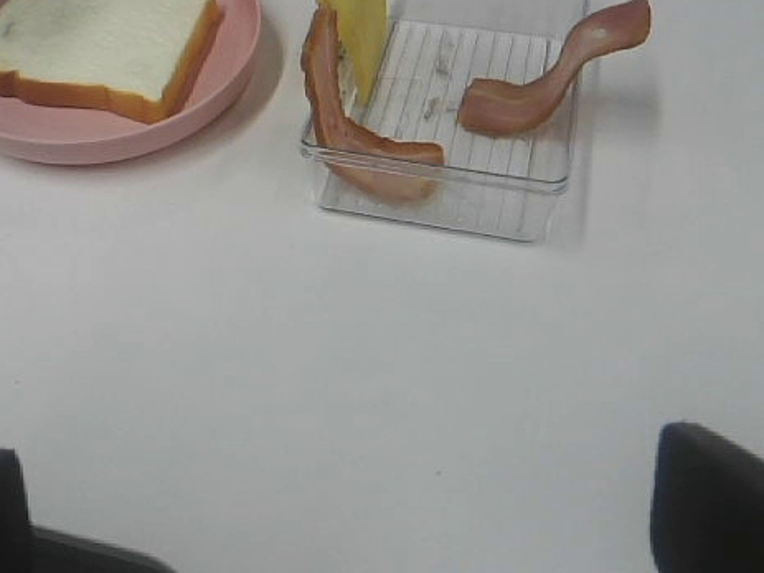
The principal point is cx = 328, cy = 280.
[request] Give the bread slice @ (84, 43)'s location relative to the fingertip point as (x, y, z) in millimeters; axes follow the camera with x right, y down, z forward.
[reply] (-143, -169, 367)
